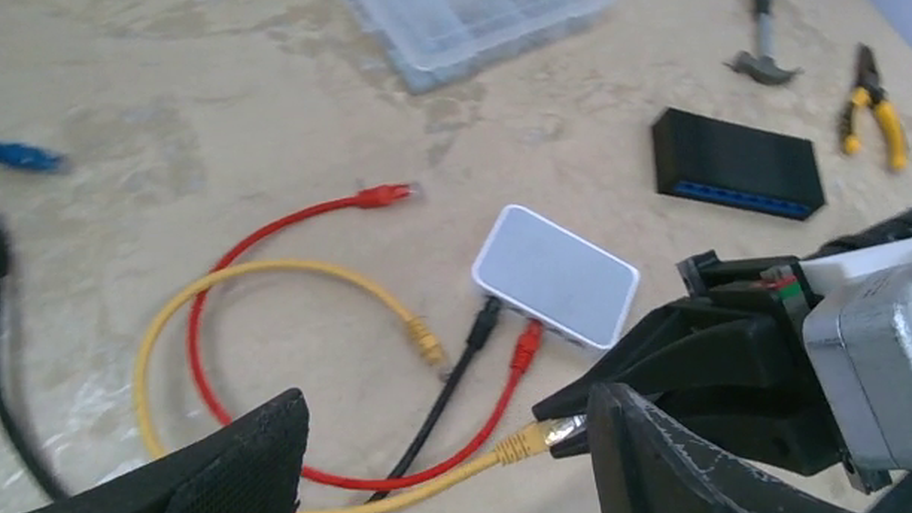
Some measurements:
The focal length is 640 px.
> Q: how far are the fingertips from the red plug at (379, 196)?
29.8 cm
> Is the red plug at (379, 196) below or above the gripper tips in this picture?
above
